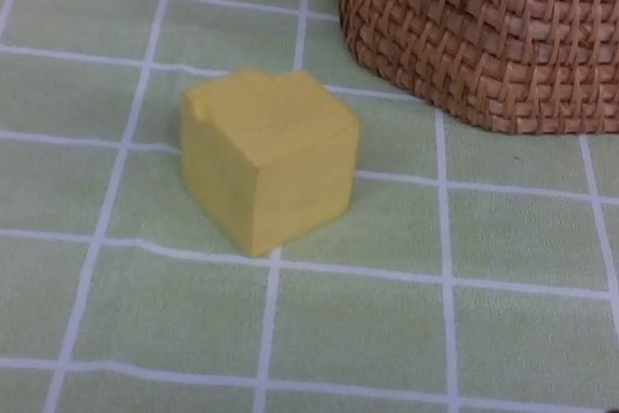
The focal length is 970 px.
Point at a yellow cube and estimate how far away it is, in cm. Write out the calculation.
Location: (268, 156)
Opposite edges: (262, 255), (272, 74)
Apparent span = sqrt((272 - 262)**2 + (255 - 74)**2) = 181 px
Real span ~ 5.0 cm
Depth = focal length * real span / apparent span = 970 * 5.0 / 181 = 26.8 cm
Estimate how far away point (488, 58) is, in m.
0.305
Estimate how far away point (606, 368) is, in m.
0.267
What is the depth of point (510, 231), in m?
0.298
